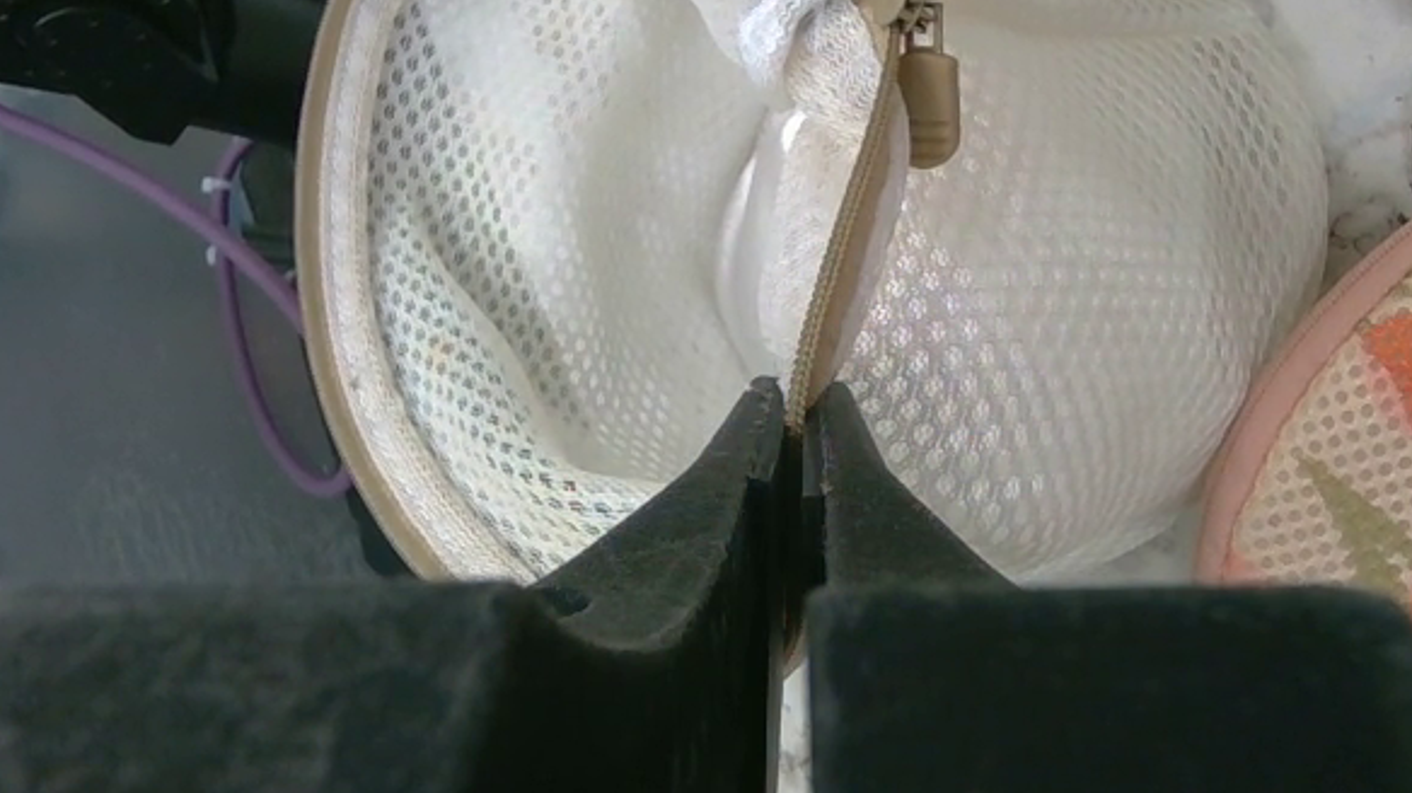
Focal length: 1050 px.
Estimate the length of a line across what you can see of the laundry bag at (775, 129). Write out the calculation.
Actual size: about 21.3 cm
Opposite edges: (303, 129), (1316, 129)
Size in pixels = 1316 - 303 = 1013 px
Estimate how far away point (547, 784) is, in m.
0.040
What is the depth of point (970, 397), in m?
0.177
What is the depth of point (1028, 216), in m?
0.185
